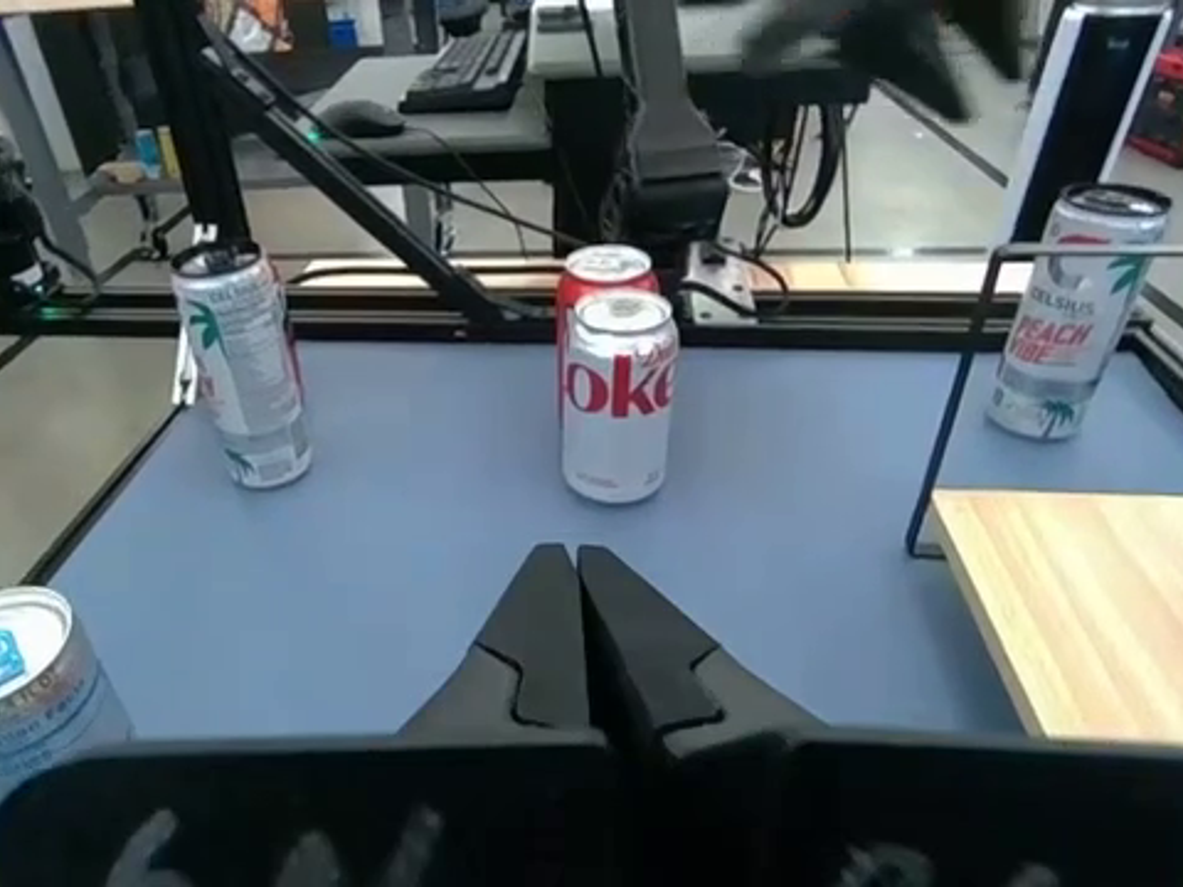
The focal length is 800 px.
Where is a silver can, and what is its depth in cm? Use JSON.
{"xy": [225, 274], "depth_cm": 45.4}
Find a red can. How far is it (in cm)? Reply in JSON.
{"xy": [609, 267], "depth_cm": 49.8}
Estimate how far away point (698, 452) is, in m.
0.546
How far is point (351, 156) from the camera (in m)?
1.010
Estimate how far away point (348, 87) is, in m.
1.180
